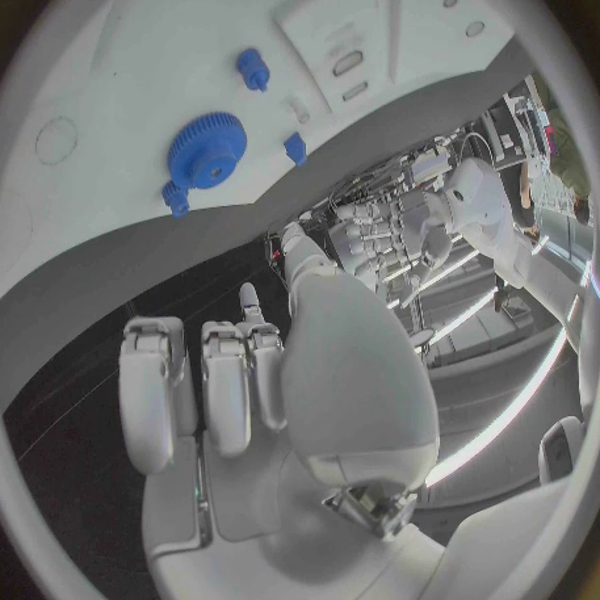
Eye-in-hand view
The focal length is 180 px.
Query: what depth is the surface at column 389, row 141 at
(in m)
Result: roughly 0.288 metres
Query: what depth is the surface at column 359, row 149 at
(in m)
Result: roughly 0.278 metres
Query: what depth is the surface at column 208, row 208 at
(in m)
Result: roughly 0.195 metres
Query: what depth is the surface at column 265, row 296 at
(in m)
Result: roughly 0.949 metres
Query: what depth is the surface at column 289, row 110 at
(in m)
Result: roughly 0.115 metres
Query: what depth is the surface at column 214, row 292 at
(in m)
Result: roughly 0.748 metres
